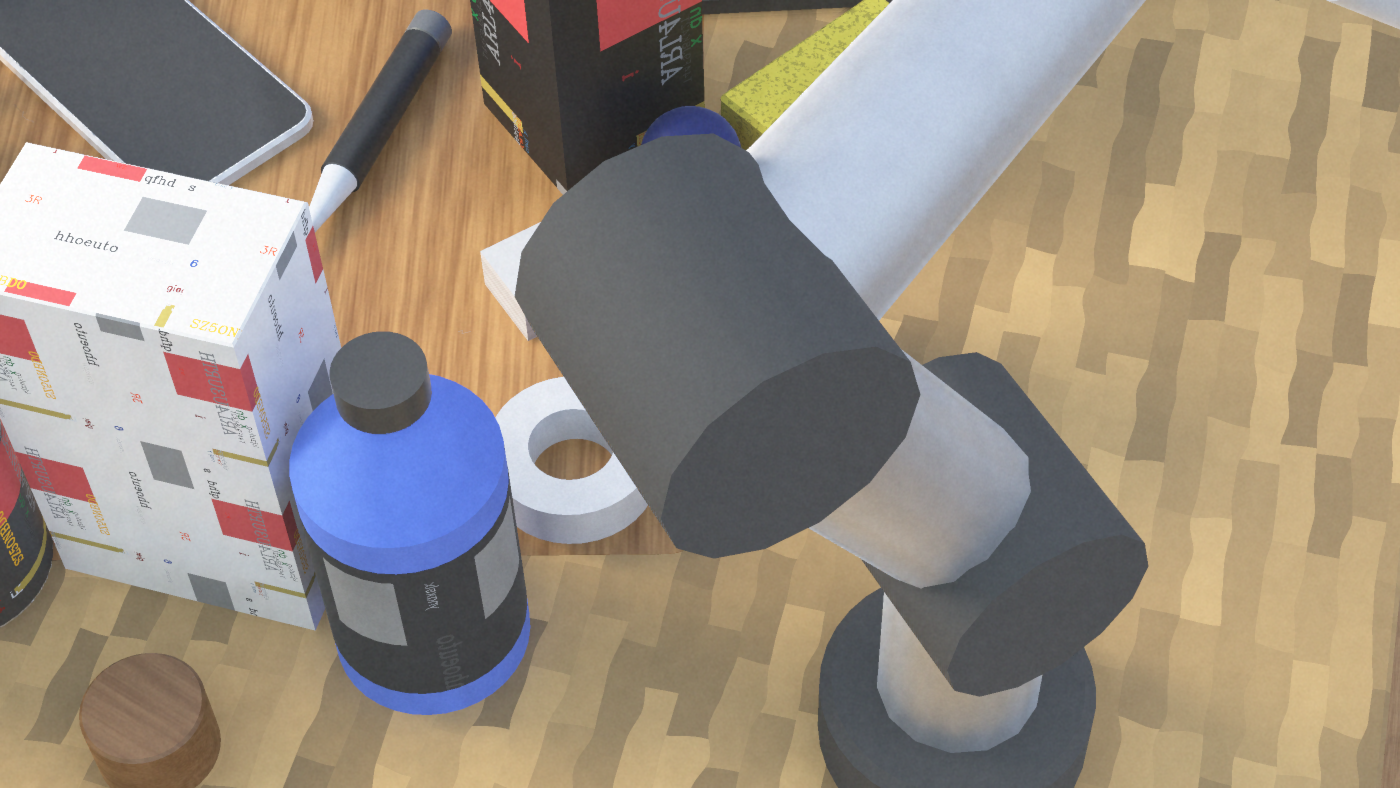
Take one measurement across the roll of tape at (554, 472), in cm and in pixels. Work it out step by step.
Physical span ≈ 6.3 cm
Edge pixels: (508, 402), (598, 539)
Span in the image = √((598 - 508)² + (539 - 402)²) = 164 px
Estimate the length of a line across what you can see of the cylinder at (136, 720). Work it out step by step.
Physical span ≈ 4.5 cm
Edge pixels: (79, 720), (216, 720)
Span in the image = 216 - 79 = 137 px
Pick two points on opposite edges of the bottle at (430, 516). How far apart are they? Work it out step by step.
Physical span ≈ 6.7 cm
Edge pixels: (308, 547), (511, 497)
Span in the image = √((511 - 308)² + (547 - 497)²) = 209 px
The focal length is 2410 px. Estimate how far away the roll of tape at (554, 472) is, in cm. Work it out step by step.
Depth = focal length × physical span / span in the image = 2410 × 6.3 / 164 = 92.6 cm
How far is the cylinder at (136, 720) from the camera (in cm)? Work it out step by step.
Depth = focal length × physical span / span in the image = 2410 × 4.5 / 137 = 79.2 cm
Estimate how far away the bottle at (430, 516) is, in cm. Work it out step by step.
Depth = focal length × physical span / span in the image = 2410 × 6.7 / 209 = 77.3 cm
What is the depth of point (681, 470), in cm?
54.8
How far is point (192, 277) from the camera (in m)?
0.746
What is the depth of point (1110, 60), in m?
1.024
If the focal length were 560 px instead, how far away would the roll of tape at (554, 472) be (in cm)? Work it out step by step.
Depth = focal length × physical span / span in the image = 560 × 6.3 / 164 = 21.5 cm
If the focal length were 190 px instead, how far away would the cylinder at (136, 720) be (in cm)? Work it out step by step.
Depth = focal length × physical span / span in the image = 190 × 4.5 / 137 = 6.2 cm
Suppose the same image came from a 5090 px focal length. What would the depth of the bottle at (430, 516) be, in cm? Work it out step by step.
Depth = focal length × physical span / span in the image = 5090 × 6.7 / 209 = 163.2 cm
